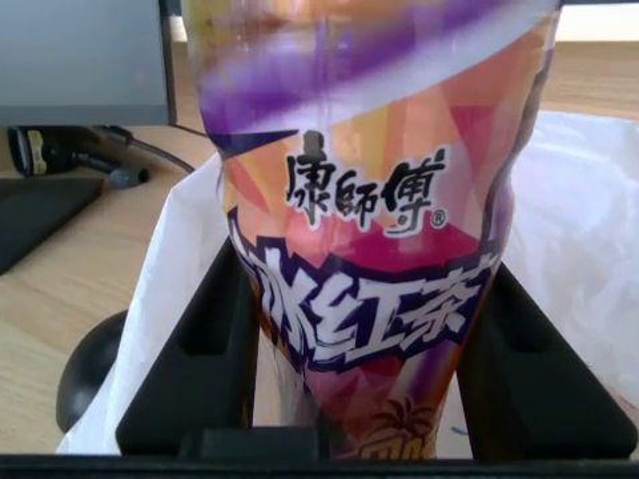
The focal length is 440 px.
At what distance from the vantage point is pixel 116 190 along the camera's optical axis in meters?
0.469

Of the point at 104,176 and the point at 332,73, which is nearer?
the point at 332,73

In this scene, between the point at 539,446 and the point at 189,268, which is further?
the point at 189,268

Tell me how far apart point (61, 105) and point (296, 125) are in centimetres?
34.9

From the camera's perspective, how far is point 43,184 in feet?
1.503

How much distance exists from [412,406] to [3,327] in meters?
0.299

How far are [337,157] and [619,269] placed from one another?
0.171 m

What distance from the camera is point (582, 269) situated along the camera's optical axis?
18.7 centimetres

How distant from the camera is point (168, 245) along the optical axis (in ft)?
0.502

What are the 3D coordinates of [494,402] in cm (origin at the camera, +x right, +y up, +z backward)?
(3.1, -2.9, -7.8)

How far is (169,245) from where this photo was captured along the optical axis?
0.153m

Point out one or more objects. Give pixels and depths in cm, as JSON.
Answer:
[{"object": "label", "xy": [368, 266], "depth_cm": 6.9}]

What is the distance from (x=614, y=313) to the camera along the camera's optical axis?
0.604 ft

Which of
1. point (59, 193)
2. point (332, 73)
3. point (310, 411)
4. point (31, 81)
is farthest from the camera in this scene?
point (59, 193)

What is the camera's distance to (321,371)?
8.1 centimetres

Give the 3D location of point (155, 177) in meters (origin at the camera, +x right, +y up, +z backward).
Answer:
(-0.185, 0.070, -0.491)

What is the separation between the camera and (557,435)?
65 mm

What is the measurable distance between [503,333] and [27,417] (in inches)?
9.47
